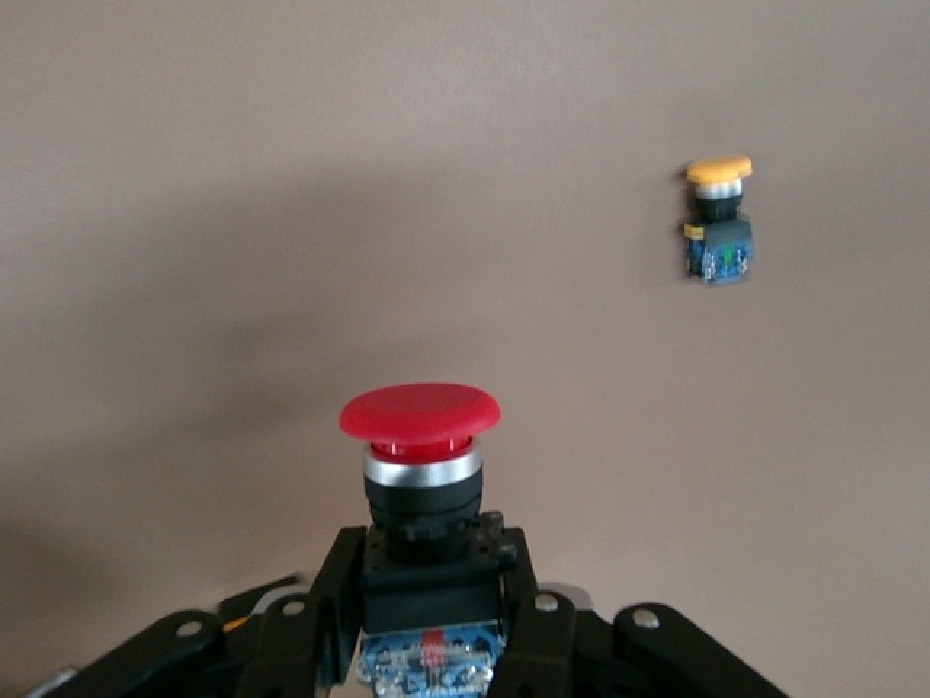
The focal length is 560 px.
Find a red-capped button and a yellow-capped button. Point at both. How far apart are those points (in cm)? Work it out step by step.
Red-capped button: pixel (417, 420), depth ~ 13.1 cm
Yellow-capped button: pixel (728, 167), depth ~ 35.4 cm
Difference across the image ~ 22.1 cm
Depth difference = 35.4 - 13.1 = 22.3 cm
Straight-line distance = sqrt(difference across the image**2 + depth difference**2) = sqrt(22.1**2 + 22.3**2) = 31.4 cm
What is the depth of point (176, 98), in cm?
32.8
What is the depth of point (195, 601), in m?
0.459
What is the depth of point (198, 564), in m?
0.446
